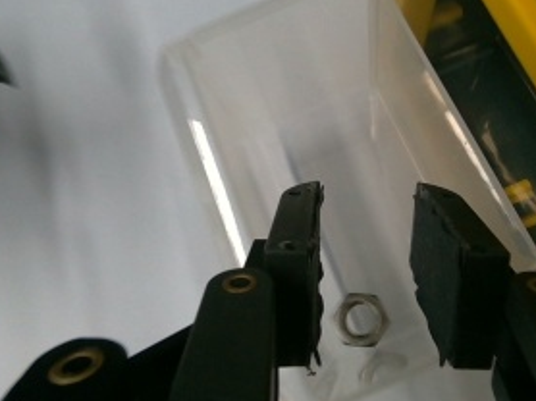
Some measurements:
What does the silver steel hexagonal nut measure across? Answer in millimetres. Leave out the unit.

22

What's the depth of the silver steel hexagonal nut in this frame? Answer in millimetres. Leave out the unit.

172

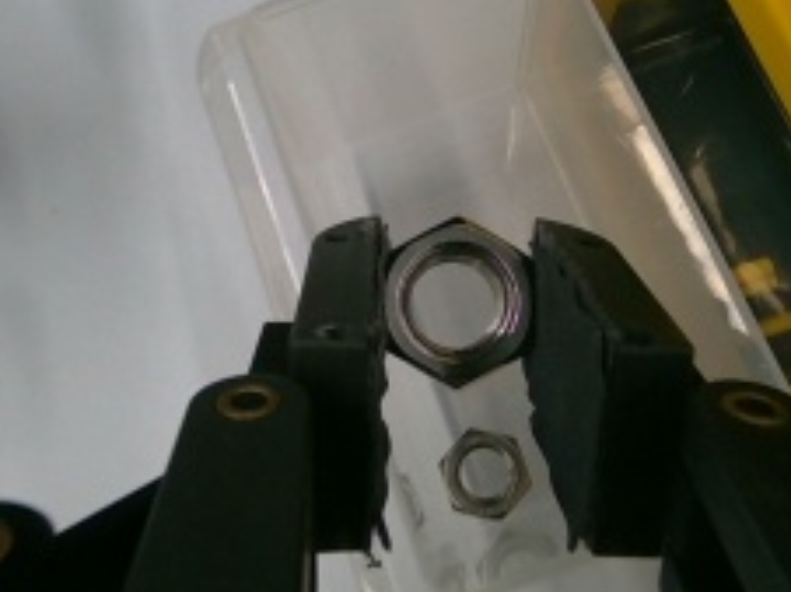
What does the nut at <488, 506> measure across? Answer in millimetres. Leave out the unit.

21

What's the depth of the nut at <488, 506> in this frame? Answer in millimetres. Leave out the unit.

183

